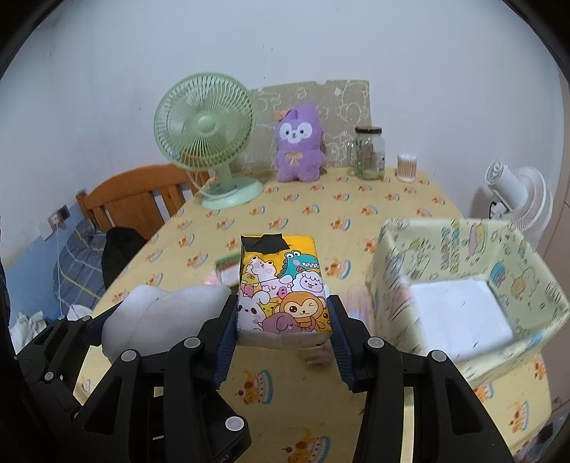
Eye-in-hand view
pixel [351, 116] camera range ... 21.1 inches
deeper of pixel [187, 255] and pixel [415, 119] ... Pixel [415, 119]
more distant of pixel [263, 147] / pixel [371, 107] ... Pixel [263, 147]
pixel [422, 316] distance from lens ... 7.7 inches
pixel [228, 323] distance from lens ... 3.6 inches
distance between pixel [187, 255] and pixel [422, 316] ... 14.9 inches
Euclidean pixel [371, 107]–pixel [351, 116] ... 2.8 inches
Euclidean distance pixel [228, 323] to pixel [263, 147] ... 25.4 inches
